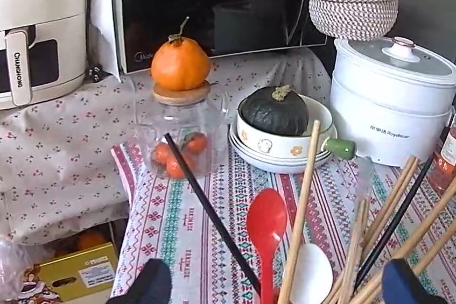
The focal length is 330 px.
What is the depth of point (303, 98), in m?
0.549
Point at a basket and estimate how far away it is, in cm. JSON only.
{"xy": [353, 8], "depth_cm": 47.0}
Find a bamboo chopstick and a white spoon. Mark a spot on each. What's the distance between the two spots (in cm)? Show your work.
Bamboo chopstick: at (300, 224), depth ≈ 20.2 cm
White spoon: at (311, 285), depth ≈ 22.2 cm
Difference in the image plane ≈ 4.7 cm
Depth difference = 22.2 - 20.2 = 2.0 cm
Total distance = sqrt(difference in the image plane^2 + depth difference^2) = sqrt(4.7^2 + 2.0^2) = 5.1 cm
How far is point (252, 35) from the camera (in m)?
0.591
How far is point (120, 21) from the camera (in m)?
0.424
